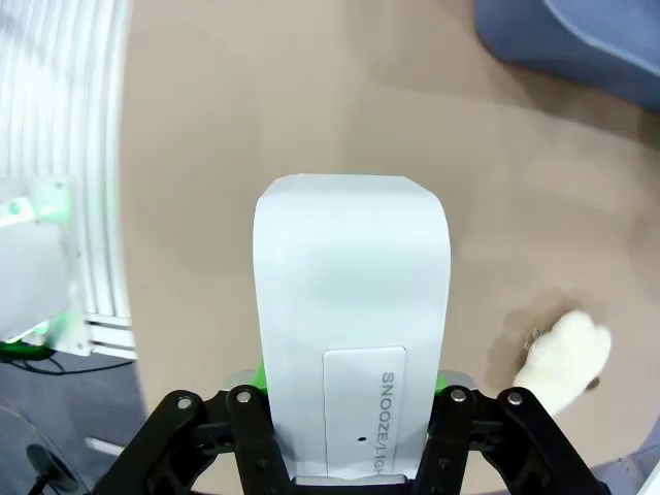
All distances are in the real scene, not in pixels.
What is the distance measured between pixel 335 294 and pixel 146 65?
0.23 meters

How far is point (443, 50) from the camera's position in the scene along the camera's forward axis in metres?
0.21

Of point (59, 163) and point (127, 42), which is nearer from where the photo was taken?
point (127, 42)

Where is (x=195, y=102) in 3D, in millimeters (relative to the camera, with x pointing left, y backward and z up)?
(89, -222, 100)

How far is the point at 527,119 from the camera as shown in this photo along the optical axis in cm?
22.3

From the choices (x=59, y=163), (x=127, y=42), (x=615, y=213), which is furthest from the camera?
(x=59, y=163)

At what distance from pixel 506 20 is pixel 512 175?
0.11 meters

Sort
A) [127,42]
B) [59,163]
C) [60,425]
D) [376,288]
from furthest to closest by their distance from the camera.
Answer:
[60,425]
[59,163]
[127,42]
[376,288]

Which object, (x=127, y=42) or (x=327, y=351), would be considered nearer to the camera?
(x=327, y=351)

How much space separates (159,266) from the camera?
0.25 metres

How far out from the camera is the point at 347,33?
0.691 feet

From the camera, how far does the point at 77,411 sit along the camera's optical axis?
1.34m

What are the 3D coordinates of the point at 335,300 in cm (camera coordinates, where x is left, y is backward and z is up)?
(-0.1, -8.5, -1.0)

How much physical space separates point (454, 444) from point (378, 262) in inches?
1.93

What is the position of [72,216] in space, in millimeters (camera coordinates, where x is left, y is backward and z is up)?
(312, -377, 47)

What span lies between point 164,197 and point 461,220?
203 millimetres

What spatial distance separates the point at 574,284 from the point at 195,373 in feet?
1.02

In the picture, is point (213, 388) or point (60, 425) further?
point (60, 425)

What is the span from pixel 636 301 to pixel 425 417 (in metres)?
0.30

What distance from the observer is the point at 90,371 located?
1290 millimetres

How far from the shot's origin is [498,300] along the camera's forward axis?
0.26 m

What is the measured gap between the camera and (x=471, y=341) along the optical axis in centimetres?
26.7

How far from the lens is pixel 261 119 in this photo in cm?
22.5
